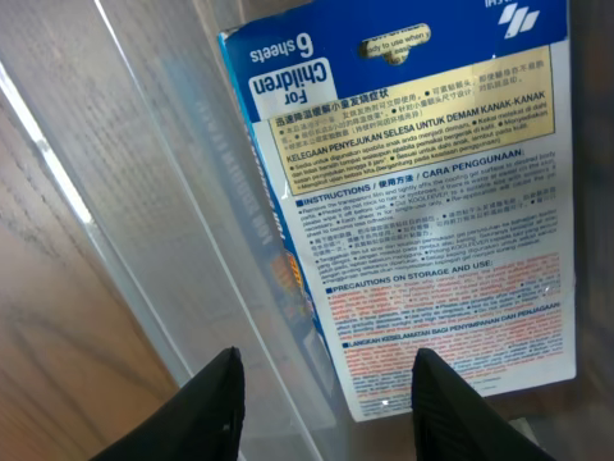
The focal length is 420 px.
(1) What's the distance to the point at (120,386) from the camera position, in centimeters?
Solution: about 23.9 cm
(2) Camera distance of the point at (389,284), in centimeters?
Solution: about 16.0 cm
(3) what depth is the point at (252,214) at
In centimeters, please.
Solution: about 18.5 cm
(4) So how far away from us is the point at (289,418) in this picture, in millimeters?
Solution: about 241 mm
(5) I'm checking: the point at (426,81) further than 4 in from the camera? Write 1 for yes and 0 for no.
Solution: 1
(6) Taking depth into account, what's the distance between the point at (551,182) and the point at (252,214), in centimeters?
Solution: about 11.8 cm
